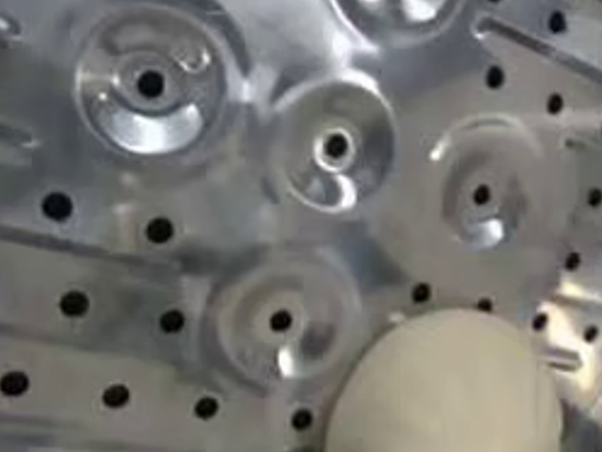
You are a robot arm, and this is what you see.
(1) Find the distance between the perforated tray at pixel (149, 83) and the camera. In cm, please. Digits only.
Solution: 20.7
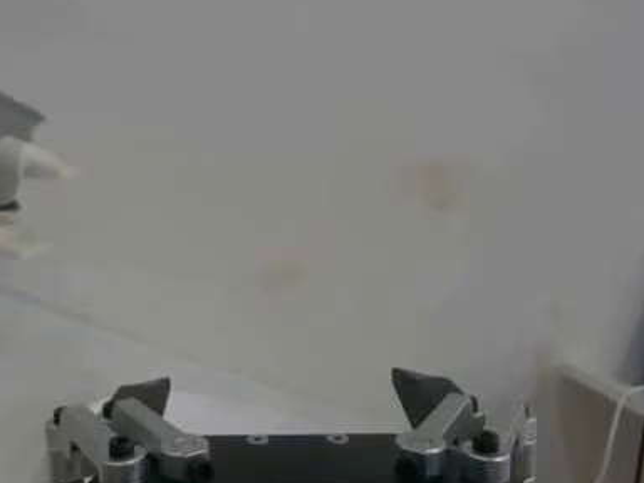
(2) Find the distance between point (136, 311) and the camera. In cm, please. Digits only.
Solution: 69.3
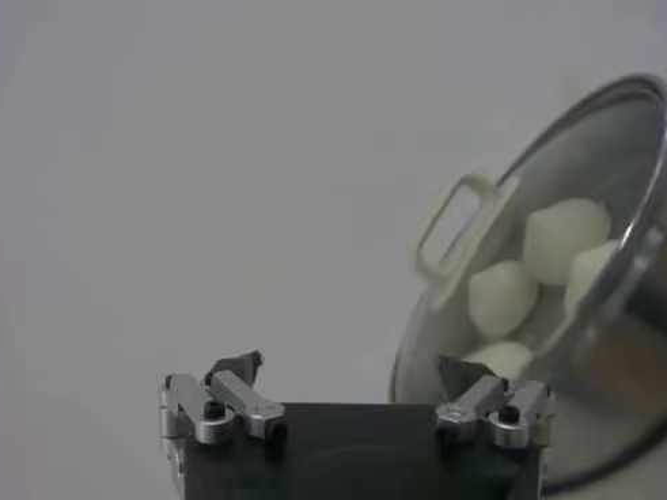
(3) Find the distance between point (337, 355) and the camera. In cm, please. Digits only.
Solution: 67.1
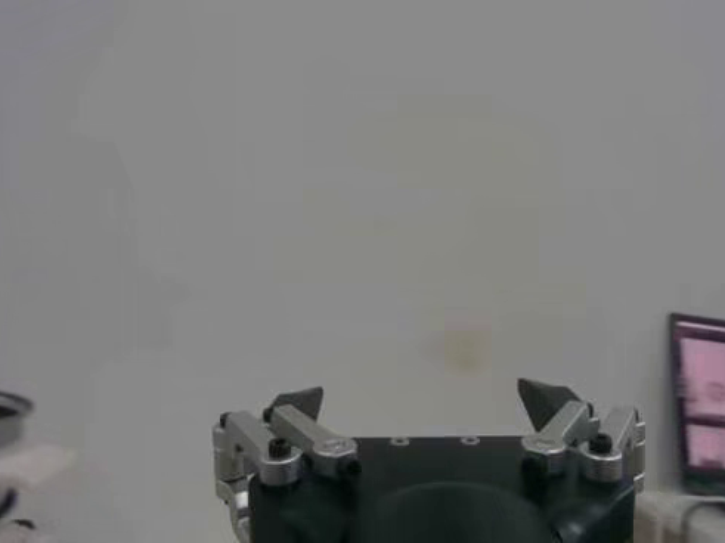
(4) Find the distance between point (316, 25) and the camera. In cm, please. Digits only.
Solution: 75.9
